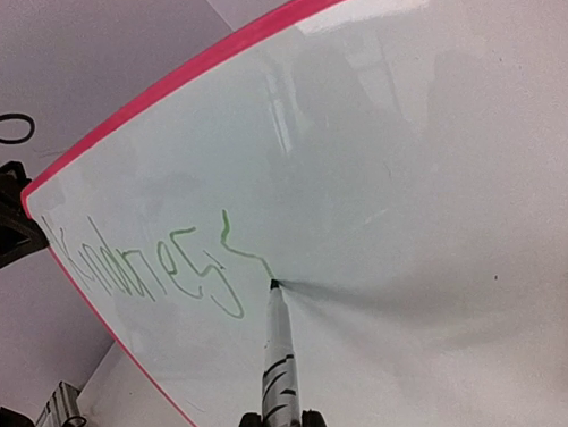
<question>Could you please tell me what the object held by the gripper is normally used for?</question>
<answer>It is normally used for writing or drawing on a whiteboard.</answer>
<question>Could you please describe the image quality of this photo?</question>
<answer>Slightly grainy, with muted colours</answer>
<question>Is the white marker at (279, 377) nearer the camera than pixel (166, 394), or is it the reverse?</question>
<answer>The white marker at (279, 377)</answer>
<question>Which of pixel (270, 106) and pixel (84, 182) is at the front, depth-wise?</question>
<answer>Pixel (270, 106)</answer>
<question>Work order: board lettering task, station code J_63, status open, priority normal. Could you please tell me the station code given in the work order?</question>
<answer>The station code in the work order is J_63.</answer>
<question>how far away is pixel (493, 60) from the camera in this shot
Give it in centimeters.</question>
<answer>6.9 cm</answer>
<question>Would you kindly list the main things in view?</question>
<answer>Whiteboard, marker, green handwriting, gripper tips</answer>
